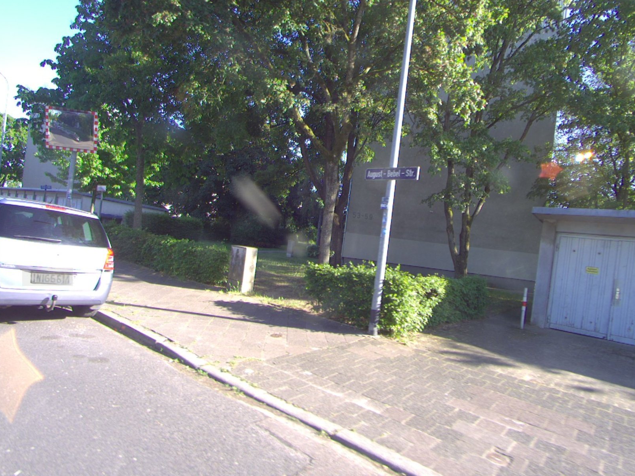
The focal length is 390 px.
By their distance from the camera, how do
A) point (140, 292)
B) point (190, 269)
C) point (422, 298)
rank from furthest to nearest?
point (190, 269) → point (140, 292) → point (422, 298)

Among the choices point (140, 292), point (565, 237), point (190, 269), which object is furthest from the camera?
point (190, 269)

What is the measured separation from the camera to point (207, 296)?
864 cm

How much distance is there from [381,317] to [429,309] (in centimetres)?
117

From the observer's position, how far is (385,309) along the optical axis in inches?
261

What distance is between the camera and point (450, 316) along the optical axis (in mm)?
8225

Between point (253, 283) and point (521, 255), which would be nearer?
point (253, 283)

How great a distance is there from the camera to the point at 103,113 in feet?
40.0

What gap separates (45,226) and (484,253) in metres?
19.4

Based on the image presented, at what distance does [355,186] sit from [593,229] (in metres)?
14.2

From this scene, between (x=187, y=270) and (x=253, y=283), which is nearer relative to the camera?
(x=253, y=283)

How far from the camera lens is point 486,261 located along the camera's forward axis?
2064 centimetres

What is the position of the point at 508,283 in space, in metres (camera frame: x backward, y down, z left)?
(-20.49, 2.38, -10.36)

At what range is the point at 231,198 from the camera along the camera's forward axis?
4363cm

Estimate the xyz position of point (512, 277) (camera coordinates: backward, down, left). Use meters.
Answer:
(-20.35, 2.04, -10.49)

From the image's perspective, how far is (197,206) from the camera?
46.0m

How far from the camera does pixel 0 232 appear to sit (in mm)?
4942

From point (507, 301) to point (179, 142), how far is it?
515 inches

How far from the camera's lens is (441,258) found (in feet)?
69.0

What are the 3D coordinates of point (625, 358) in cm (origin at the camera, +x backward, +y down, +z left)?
(-673, 211, -561)

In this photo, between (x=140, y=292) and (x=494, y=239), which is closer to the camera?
(x=140, y=292)

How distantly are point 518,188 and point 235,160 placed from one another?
100 feet

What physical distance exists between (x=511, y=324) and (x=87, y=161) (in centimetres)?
2140
